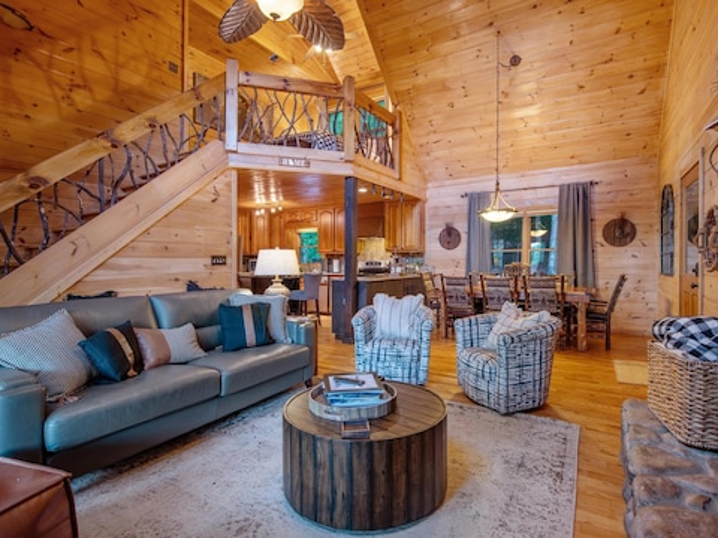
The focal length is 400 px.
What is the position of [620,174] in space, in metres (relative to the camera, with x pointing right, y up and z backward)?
(4.00, 1.45, -6.03)

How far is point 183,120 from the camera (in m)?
4.96

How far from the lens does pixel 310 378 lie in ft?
11.9

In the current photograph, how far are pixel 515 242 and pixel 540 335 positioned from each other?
4388 mm

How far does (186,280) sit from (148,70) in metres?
2.90

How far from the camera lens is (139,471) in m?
2.28

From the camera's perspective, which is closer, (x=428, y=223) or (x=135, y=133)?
(x=135, y=133)

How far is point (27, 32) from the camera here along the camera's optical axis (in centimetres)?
423

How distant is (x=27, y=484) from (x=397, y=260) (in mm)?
6824

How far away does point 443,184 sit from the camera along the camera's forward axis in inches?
296

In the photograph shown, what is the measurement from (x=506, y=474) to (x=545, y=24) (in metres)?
5.27

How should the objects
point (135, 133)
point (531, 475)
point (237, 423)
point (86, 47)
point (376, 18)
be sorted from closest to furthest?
point (531, 475) < point (237, 423) < point (135, 133) < point (86, 47) < point (376, 18)

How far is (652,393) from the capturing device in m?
2.14

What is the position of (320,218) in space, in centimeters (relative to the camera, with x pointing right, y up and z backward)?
(-78, 105, -849)

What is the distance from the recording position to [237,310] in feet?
11.0

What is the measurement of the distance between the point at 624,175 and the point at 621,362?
316 cm

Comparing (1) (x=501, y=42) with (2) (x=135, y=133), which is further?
(1) (x=501, y=42)

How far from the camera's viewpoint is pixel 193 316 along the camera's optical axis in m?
3.36

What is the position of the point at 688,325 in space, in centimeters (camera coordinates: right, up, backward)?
(166, -28, -197)

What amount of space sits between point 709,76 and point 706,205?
3.43 feet

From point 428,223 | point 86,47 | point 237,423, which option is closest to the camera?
point 237,423

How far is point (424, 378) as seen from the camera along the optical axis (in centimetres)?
354

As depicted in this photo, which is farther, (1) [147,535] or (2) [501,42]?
(2) [501,42]
